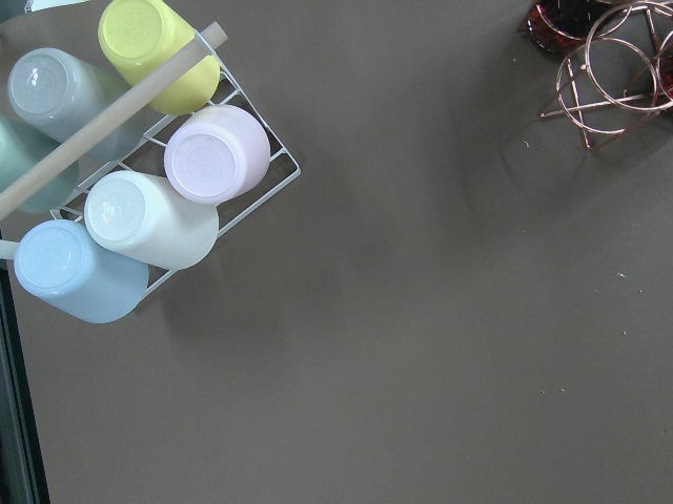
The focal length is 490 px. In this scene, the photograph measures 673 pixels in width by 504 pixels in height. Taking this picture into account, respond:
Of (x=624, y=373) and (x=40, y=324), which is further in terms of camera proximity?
(x=40, y=324)

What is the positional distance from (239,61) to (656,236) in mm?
447

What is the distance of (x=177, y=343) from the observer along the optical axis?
490 mm

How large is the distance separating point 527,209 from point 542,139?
0.071m

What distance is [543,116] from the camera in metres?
0.480

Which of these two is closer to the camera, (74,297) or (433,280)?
(74,297)

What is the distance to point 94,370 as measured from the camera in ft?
1.619

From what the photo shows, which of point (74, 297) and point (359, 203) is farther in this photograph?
point (359, 203)

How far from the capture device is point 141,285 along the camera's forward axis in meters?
0.406

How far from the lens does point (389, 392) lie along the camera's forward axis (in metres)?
0.474

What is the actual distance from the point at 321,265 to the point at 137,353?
8.09 inches

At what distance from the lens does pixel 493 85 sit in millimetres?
486

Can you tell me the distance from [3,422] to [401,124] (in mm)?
500

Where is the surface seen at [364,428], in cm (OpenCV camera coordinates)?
(2.6, 16.9, 47.3)

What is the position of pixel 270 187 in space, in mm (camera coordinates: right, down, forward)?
(-67, -68, 493)

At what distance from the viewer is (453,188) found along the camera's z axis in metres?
0.482

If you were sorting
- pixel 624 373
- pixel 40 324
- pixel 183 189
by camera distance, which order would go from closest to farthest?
pixel 183 189 → pixel 624 373 → pixel 40 324

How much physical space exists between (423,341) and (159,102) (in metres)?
0.318

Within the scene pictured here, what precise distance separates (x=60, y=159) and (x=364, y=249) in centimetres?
27.0

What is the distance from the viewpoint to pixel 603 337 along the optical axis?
0.464 m

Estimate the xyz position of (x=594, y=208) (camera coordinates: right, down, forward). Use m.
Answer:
(0.249, -0.045, 0.473)

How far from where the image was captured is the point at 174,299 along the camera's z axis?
49.3cm

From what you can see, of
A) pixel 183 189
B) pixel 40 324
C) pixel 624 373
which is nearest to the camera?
pixel 183 189
